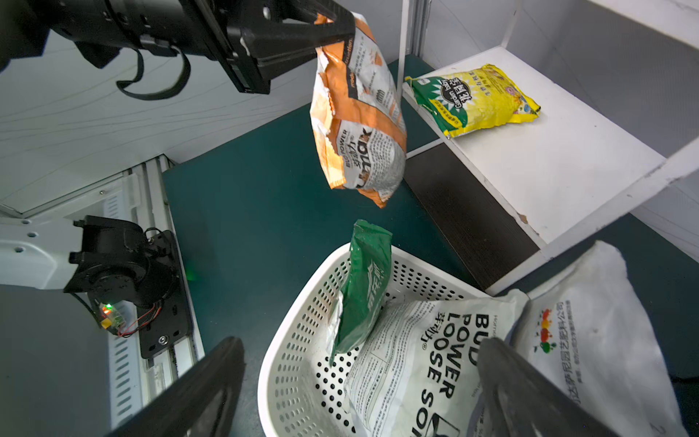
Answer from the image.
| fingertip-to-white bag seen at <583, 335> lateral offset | 15cm right |
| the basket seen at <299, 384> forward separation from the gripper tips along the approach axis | 14cm |
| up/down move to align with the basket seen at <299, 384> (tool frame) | 25cm down |
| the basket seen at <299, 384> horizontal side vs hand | left |
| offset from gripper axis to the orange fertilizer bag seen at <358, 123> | 0cm right; 6cm up |
